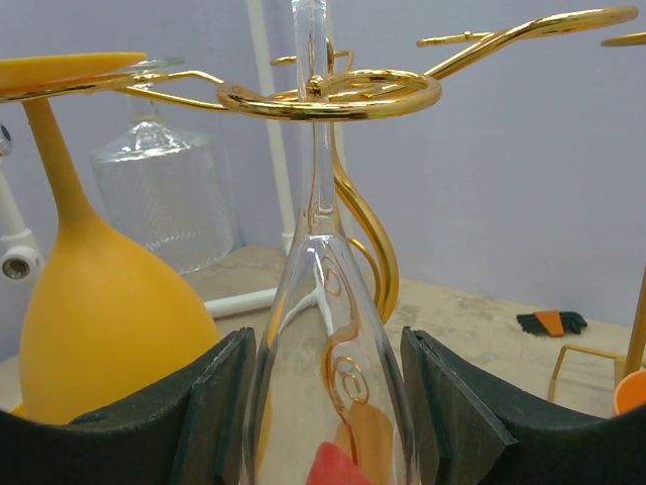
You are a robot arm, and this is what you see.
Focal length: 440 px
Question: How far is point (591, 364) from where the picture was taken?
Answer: Roughly 0.473m

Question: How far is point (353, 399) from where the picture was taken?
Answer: Roughly 0.119m

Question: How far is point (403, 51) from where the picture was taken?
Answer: Roughly 0.600m

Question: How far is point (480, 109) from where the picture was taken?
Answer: Roughly 0.560m

